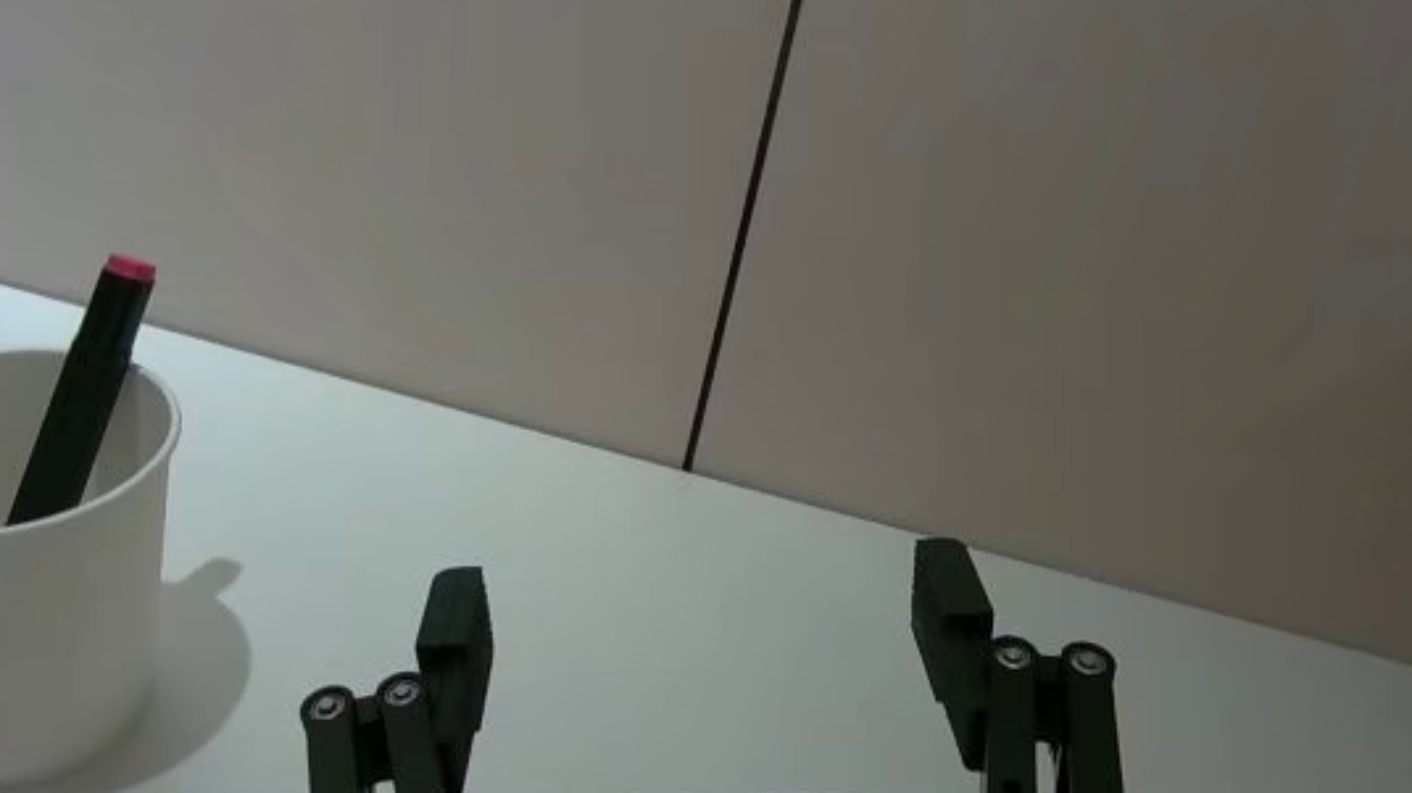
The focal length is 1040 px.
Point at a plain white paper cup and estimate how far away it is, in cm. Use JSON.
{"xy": [17, 633], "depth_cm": 28.5}
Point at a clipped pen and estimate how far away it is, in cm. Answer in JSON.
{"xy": [98, 356], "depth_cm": 31.5}
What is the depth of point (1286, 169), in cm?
39.3
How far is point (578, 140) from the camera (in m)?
0.453
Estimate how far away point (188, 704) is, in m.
0.363
